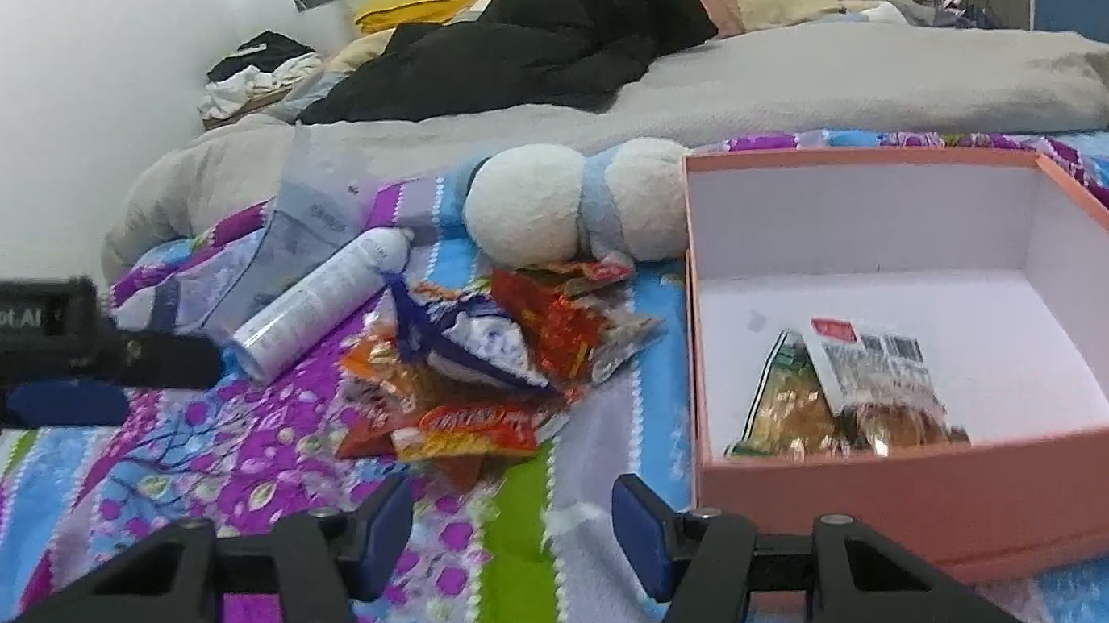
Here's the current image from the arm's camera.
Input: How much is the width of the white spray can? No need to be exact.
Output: 2 inches
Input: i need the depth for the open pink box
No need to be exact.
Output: 8 inches
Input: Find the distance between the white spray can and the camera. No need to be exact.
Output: 21 inches
